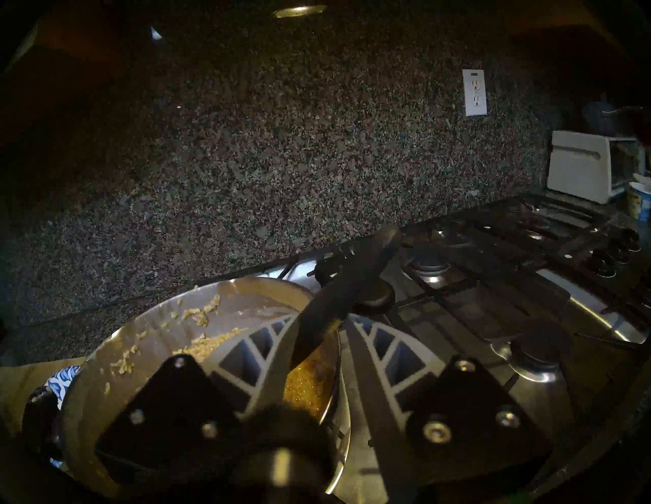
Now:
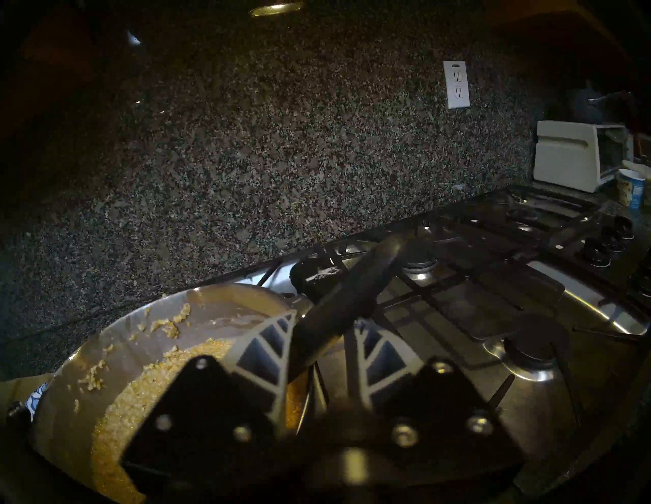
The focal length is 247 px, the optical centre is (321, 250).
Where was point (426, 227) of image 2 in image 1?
[439, 231]
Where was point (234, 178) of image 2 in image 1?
[256, 177]
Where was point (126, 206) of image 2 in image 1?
[151, 200]
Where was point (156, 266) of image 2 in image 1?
[178, 258]
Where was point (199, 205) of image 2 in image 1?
[221, 202]
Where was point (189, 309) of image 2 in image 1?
[219, 299]
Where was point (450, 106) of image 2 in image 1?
[467, 113]
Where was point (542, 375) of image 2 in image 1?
[545, 377]
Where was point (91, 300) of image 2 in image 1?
[111, 289]
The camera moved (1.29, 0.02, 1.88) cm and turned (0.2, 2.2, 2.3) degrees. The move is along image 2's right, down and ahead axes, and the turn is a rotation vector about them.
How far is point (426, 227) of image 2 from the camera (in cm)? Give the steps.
In image 1: (439, 231)
Lens distortion: small
Corrected for the turn = (439, 231) rotated by (-0.2, -2.2, -2.3) degrees = (427, 228)
Parallax in x = 427 - 426 = 1 px, too small to triangulate
Depth by eye ≈ 49.4 cm
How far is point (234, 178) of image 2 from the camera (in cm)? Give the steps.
In image 1: (256, 177)
Lens distortion: small
Corrected for the turn = (256, 177) rotated by (-0.2, -2.2, -2.3) degrees = (243, 180)
Parallax in x = 243 - 234 = 9 px, too small to triangulate
Depth by eye ≈ 48.1 cm
